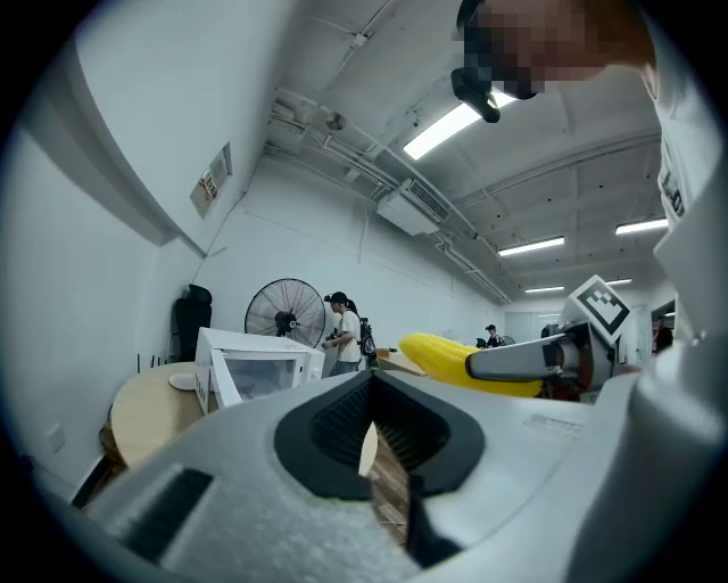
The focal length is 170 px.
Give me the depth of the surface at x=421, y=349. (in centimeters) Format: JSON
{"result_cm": 17}
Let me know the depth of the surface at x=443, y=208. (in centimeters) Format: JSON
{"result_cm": 234}
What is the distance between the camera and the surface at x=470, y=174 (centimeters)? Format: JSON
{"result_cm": 211}
